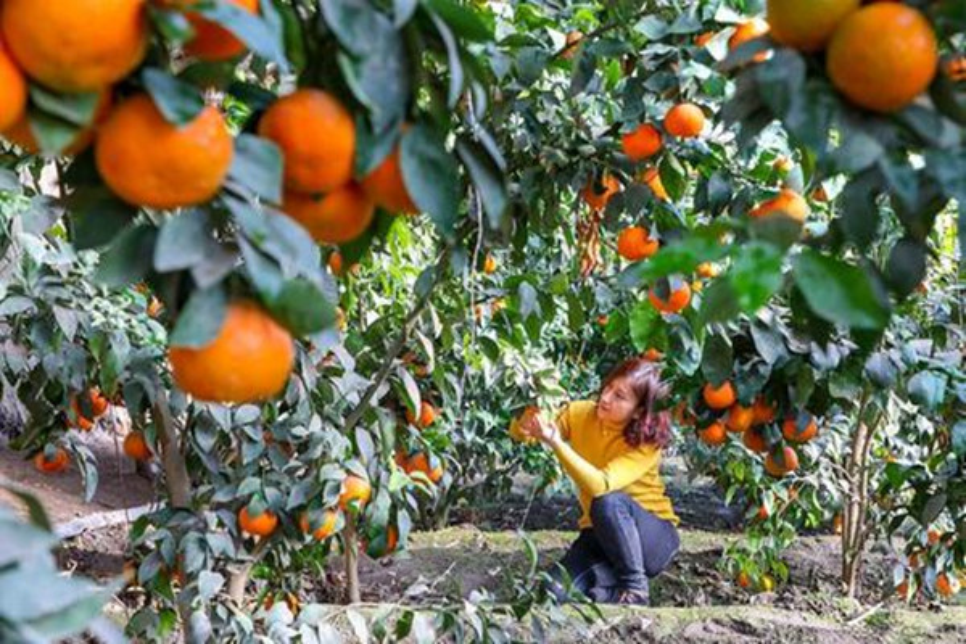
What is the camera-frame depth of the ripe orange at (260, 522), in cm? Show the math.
Edges: (237, 522), (278, 522)
Real size across the line of sight ≈ 6.5 cm
Size in the image = 278 − 237 = 41 px
Focal length ≈ 1080 px
Depth = focal length × real size ÷ size in the image = 1080 × 6.5 ÷ 41 = 171.2 cm
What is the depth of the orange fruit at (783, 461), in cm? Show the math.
Edges: (765, 469), (797, 455)
Real size across the line of sight ≈ 7.2 cm
Size in the image = √((797 − 765)² + (469 − 455)²) = 35 px
Depth = focal length × real size ÷ size in the image = 1080 × 7.2 ÷ 35 = 222.2 cm
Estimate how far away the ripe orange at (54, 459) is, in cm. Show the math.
Edges: (34, 465), (70, 458)
Real size across the line of sight ≈ 7.3 cm
Size in the image = √((70 − 34)² + (465 − 458)²) = 37 px
Depth = focal length × real size ÷ size in the image = 1080 × 7.3 ÷ 37 = 213.1 cm
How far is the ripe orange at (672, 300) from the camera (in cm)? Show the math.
Edges: (649, 301), (691, 290)
Real size across the line of sight ≈ 6.7 cm
Size in the image = √((691 − 649)² + (301 − 290)²) = 43 px
Depth = focal length × real size ÷ size in the image = 1080 × 6.7 ÷ 43 = 168.3 cm
